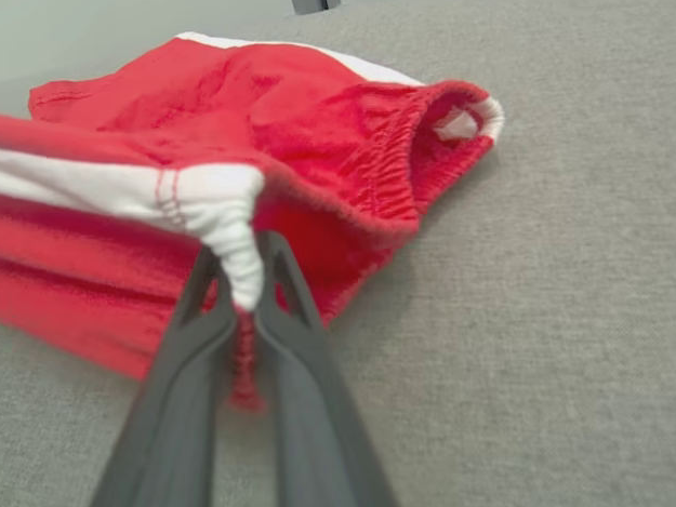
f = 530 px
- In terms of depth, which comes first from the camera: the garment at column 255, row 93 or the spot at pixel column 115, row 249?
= spot at pixel column 115, row 249
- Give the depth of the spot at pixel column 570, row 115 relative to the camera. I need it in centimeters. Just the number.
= 23.6
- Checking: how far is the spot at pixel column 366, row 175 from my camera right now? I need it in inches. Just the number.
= 7.7
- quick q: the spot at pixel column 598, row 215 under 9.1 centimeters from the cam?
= Nope.
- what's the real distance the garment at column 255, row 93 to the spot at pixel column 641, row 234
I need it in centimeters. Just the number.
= 18.0
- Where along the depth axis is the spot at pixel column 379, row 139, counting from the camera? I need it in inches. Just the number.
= 8.0
